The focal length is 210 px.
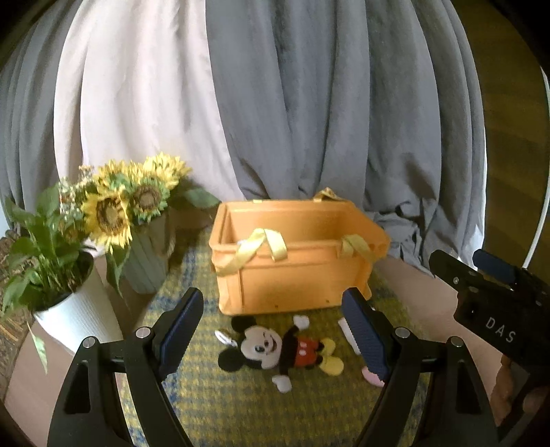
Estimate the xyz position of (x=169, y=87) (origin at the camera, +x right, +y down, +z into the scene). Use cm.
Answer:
(-21.5, -30.5, 32.5)

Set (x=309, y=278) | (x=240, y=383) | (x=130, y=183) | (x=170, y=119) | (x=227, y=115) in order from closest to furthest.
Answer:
(x=240, y=383) < (x=130, y=183) < (x=309, y=278) < (x=170, y=119) < (x=227, y=115)

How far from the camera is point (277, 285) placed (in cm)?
32.9

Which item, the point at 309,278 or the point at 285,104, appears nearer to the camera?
the point at 309,278

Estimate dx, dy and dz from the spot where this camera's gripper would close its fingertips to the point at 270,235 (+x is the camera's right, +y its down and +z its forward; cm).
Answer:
(-0.2, -3.2, 15.1)

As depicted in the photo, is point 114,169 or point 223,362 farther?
point 114,169

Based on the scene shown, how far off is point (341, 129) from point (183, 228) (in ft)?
1.457

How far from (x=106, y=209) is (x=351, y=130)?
473 millimetres

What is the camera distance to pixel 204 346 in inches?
10.98

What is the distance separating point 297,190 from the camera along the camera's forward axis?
19.13 inches

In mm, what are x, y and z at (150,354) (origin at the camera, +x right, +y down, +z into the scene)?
(-47, 47, 61)

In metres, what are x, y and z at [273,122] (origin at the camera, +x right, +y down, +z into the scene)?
(0.003, -0.220, 0.380)

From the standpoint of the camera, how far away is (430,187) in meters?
0.405

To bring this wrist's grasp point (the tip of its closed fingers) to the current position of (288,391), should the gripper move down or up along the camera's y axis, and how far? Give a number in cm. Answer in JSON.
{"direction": "down", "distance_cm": 17.4}

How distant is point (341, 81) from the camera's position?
0.339 m

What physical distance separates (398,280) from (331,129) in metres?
0.383

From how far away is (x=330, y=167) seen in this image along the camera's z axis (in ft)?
1.462

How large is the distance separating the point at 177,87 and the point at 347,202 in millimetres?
456

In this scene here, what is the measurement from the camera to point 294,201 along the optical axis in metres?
0.451

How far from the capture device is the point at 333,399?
0.205 meters

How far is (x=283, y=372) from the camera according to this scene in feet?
0.763

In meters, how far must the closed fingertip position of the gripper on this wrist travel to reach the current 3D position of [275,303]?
0.237

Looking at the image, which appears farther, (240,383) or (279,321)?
(279,321)

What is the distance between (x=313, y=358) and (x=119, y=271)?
11.37 inches

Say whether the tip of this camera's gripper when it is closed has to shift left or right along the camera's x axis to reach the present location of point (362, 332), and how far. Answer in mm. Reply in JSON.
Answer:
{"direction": "right", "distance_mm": 41}

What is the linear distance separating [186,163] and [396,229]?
1.817ft

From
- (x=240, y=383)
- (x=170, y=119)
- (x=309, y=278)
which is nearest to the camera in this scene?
(x=240, y=383)
